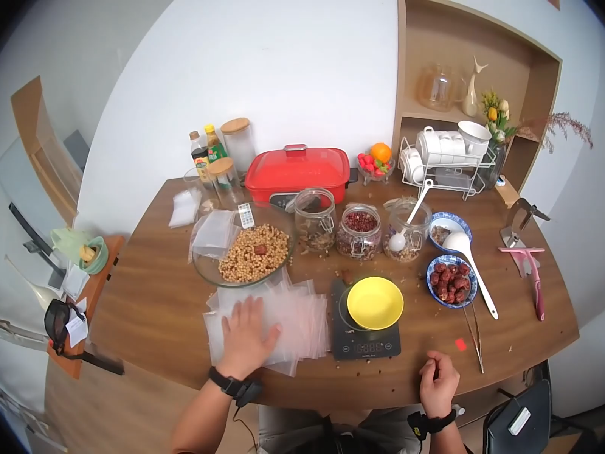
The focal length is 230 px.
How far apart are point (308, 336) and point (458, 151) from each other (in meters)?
0.65

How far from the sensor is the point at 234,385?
323 mm

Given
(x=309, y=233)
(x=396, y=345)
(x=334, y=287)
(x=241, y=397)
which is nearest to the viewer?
(x=241, y=397)

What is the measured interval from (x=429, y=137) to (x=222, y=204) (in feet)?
2.34

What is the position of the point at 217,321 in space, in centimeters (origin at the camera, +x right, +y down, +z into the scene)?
(-19.8, 21.6, 48.2)

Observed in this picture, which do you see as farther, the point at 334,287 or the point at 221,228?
the point at 221,228

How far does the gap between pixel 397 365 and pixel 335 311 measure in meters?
0.18

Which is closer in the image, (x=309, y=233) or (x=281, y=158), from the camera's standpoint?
(x=309, y=233)

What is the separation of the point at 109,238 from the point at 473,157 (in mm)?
1935

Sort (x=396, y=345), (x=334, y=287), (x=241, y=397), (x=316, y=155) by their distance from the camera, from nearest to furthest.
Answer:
(x=241, y=397) < (x=396, y=345) < (x=334, y=287) < (x=316, y=155)

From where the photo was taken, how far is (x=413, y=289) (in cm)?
50.7

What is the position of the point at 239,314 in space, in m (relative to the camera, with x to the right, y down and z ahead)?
(-0.134, 0.183, 0.454)

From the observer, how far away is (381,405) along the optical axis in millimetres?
373

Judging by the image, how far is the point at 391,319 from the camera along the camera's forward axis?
44.0 cm

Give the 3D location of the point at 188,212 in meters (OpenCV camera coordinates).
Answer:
(-0.394, -0.050, 0.740)

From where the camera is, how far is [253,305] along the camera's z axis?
484 mm

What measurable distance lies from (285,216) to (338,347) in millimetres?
385

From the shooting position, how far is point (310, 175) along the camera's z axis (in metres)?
0.66

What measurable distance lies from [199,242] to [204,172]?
1.056 feet

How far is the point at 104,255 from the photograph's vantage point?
999 mm

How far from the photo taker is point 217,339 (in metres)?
0.46

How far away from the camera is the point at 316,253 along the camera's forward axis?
2.008 ft
